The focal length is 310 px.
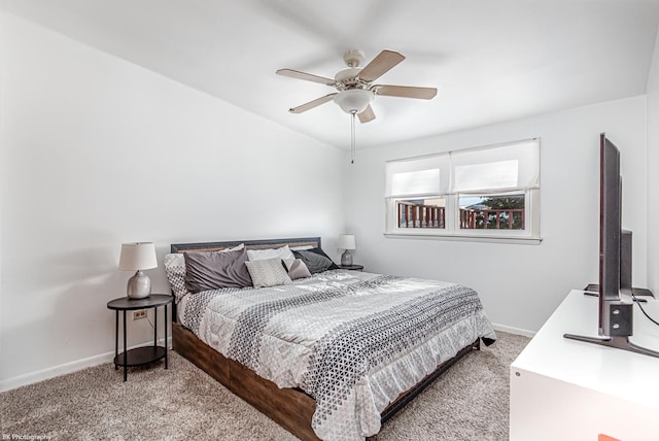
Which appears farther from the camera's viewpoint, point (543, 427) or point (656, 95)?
point (656, 95)

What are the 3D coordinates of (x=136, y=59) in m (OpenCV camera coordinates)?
(-1.70, -1.42, 2.76)

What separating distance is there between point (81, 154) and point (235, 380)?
2.21 meters

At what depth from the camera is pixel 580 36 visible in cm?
216

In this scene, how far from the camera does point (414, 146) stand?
4574 mm

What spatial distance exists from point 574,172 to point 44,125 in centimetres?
489

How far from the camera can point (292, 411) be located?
179 cm

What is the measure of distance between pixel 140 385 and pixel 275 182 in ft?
8.74

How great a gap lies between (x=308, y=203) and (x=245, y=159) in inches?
48.5

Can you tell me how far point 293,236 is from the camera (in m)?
4.46

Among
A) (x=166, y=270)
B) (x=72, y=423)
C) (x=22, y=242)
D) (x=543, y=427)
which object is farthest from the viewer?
(x=166, y=270)

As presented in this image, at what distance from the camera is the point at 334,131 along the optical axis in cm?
439

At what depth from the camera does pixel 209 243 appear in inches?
133

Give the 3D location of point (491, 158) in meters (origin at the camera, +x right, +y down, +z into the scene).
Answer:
(2.04, -0.78, 3.93)

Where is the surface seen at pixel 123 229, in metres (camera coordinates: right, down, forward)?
(-1.85, 0.08, 2.80)

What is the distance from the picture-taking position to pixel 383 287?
9.89ft

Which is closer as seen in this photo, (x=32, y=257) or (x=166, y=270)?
(x=32, y=257)

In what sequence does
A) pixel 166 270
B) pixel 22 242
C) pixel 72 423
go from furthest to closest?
pixel 166 270 → pixel 22 242 → pixel 72 423

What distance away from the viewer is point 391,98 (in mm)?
3234

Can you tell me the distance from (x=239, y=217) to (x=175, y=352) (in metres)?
1.57

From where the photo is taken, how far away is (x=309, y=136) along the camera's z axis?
4.71 metres

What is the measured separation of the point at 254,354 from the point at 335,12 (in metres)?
2.28

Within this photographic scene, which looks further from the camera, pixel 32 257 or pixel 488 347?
pixel 488 347
